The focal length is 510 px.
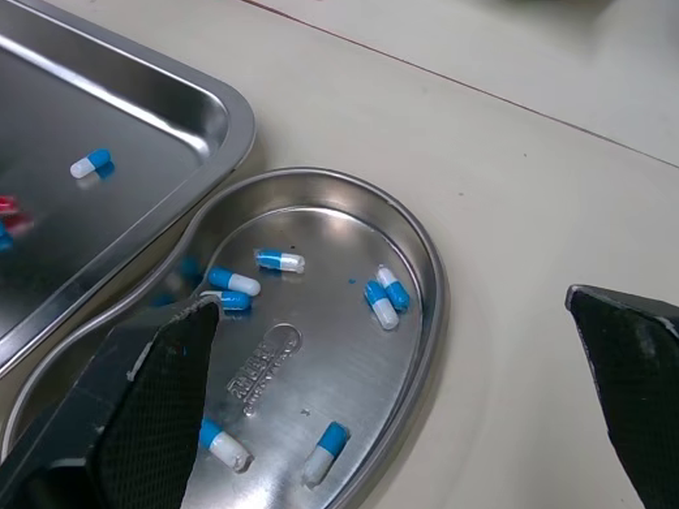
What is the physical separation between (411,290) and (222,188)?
0.10m

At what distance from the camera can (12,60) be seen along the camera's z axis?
311 millimetres

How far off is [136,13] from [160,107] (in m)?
0.11

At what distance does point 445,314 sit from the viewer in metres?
0.20

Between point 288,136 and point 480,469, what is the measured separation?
0.596ft

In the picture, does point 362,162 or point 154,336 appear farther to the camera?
point 362,162

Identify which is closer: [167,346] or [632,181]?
[167,346]

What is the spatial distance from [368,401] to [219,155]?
0.13 m

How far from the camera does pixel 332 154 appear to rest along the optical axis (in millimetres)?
258

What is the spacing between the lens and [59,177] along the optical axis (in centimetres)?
25.2

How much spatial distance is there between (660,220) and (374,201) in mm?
137

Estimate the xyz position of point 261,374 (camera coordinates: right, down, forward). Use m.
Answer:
(-0.029, 0.045, 0.189)

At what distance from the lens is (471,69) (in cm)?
30.8

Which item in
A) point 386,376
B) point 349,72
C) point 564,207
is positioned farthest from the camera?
point 349,72

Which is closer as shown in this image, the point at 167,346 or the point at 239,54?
the point at 167,346

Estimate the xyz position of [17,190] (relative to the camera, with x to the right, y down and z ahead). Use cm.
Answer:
(-15.5, -3.1, 24.7)

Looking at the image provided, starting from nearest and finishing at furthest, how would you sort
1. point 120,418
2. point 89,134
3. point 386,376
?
1. point 120,418
2. point 386,376
3. point 89,134

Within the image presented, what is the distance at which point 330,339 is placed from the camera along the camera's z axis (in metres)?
0.20

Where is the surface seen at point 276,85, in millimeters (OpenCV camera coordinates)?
(-35, -96, 293)

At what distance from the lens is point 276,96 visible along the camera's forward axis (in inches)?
11.28

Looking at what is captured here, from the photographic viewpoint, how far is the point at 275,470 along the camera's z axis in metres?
0.17

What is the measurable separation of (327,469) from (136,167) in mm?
177

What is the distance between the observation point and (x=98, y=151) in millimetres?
257
